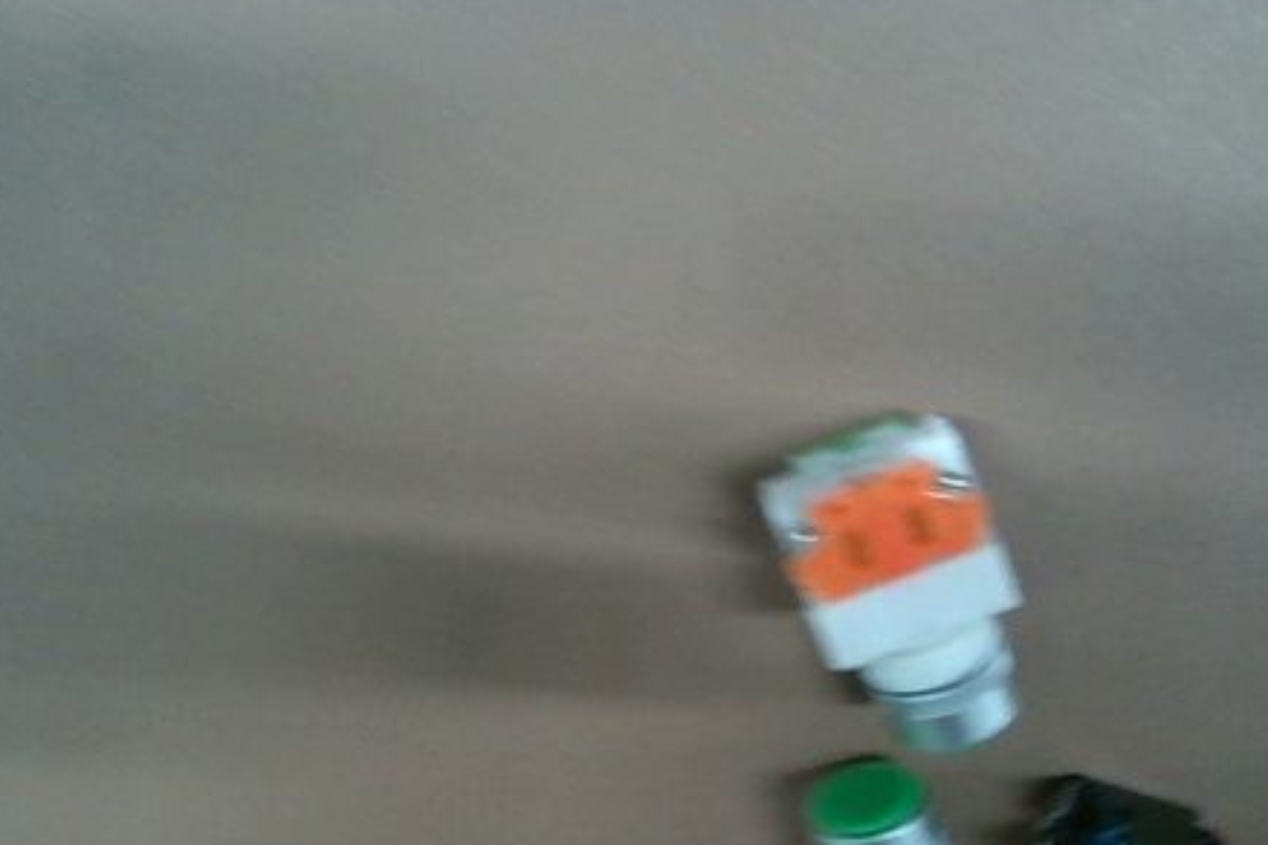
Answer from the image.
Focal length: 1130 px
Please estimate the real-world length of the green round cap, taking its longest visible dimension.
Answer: At full length, the green round cap measures close to 0.025 m.
